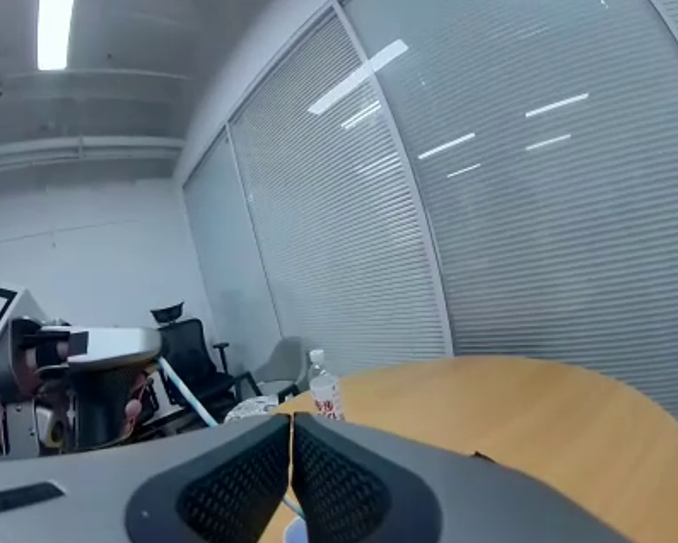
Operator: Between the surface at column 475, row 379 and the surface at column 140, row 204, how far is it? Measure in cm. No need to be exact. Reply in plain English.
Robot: The actual distance between the surface at column 140, row 204 and the surface at column 475, row 379 is close to 293 centimeters.
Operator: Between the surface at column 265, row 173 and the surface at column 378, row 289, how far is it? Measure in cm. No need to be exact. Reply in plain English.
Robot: The actual distance between the surface at column 378, row 289 and the surface at column 265, row 173 is close to 97 centimeters.
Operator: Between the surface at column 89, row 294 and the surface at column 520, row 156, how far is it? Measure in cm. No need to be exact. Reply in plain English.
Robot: The actual distance between the surface at column 520, row 156 and the surface at column 89, row 294 is close to 299 centimeters.
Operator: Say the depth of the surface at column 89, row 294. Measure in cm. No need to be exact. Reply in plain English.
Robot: Measured from the camera, the surface at column 89, row 294 is 167 centimeters away.
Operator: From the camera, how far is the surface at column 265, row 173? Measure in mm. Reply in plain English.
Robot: Measured from the camera, the surface at column 265, row 173 is 1470 millimeters away.
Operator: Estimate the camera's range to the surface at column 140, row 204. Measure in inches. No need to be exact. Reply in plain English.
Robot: From the lens, the surface at column 140, row 204 is about 83 inches away.
